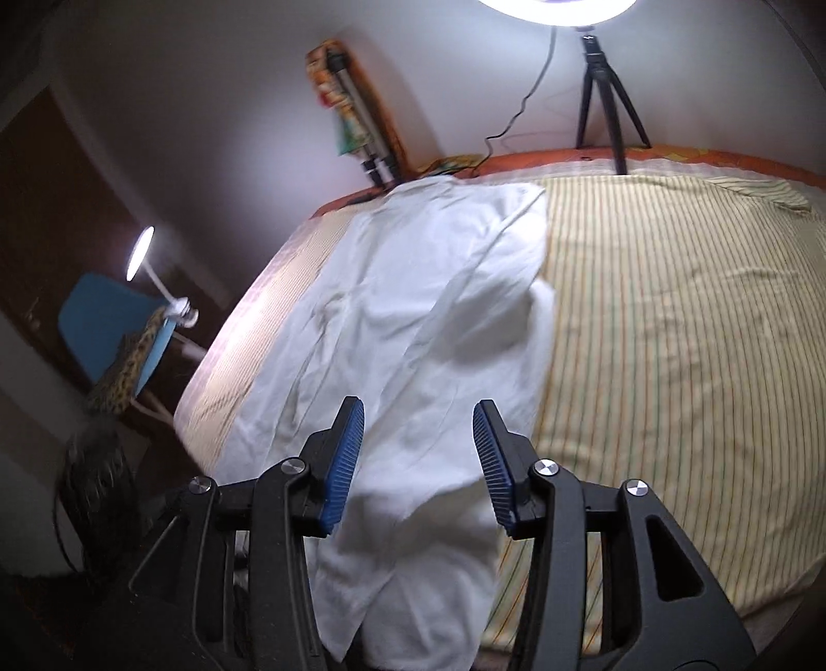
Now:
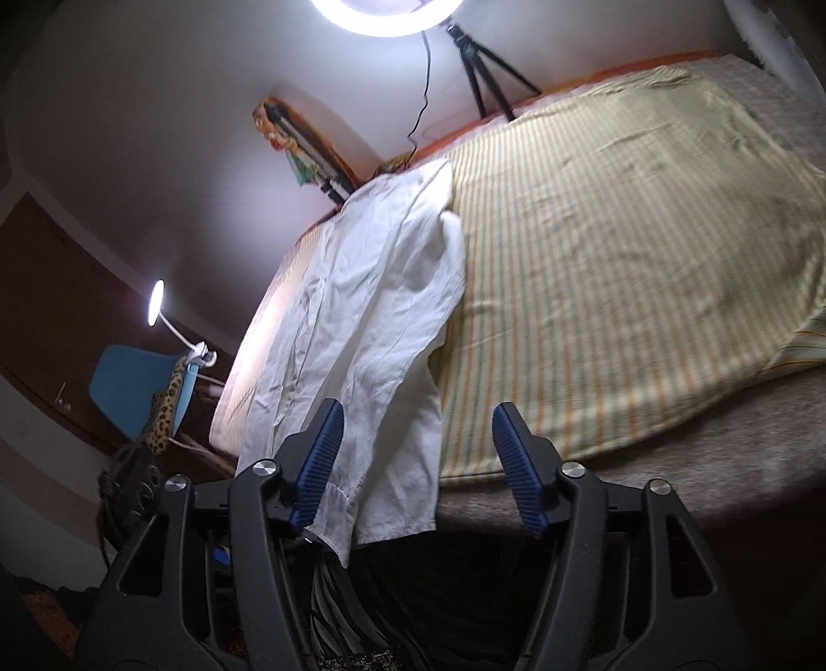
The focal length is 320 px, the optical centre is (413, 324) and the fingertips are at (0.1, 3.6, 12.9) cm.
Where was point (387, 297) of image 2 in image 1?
[428, 369]
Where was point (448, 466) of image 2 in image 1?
[493, 630]
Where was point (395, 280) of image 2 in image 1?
[443, 347]
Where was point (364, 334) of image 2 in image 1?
[389, 414]
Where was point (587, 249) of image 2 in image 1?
[706, 422]
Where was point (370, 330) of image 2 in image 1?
[397, 411]
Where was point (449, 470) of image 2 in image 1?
[495, 634]
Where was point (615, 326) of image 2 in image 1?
[704, 530]
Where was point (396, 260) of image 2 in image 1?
[453, 320]
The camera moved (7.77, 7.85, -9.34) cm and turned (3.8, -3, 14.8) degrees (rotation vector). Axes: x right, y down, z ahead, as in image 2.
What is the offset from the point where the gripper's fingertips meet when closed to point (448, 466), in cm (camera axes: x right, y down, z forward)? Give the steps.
Same point in image 1: (493, 630)
Lens distortion: too large to triangulate
Estimated depth ≈ 20.1 cm
Right of the camera ≈ 2.4 cm
Down from the camera ≈ 9.7 cm
From the fingertips = (right, down, depth) - fingertips = (2.4, 9.7, 20.1) - (0.1, 3.6, 12.9) = (2.3, 6.1, 7.2) cm
Between the fingers? no
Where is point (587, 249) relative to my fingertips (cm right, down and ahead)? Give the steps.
Same point in image 1: (706, 422)
Lens distortion: too large to triangulate
Estimated depth ≈ 21.5 cm
Right of the camera ≈ 13.4 cm
Down from the camera ≈ -5.8 cm
From the fingertips = (right, down, depth) - fingertips = (13.4, -5.8, 21.5) - (0.1, 3.6, 12.9) = (13.3, -9.4, 8.6) cm
Between the fingers? no
